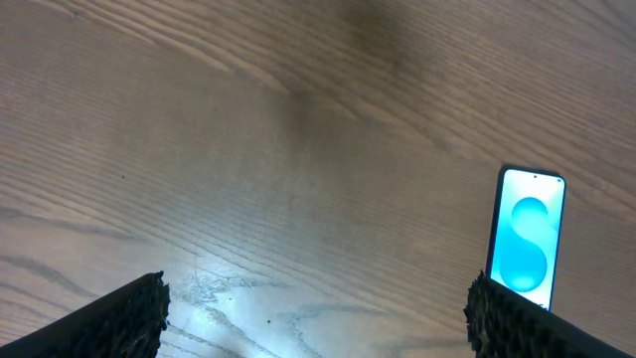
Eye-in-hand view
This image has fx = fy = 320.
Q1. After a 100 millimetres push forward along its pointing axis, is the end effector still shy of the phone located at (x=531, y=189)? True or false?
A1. true

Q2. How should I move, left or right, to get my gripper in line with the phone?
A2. right

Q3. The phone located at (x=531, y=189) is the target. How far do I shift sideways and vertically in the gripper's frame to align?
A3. 227 millimetres right and 89 millimetres down

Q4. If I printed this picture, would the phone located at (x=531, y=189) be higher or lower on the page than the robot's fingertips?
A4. higher

